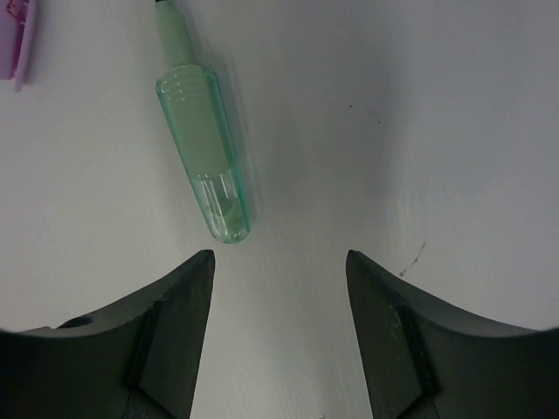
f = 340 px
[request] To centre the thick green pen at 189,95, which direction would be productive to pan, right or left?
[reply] left
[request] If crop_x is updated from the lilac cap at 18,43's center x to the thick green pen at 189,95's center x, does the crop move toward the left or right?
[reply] right
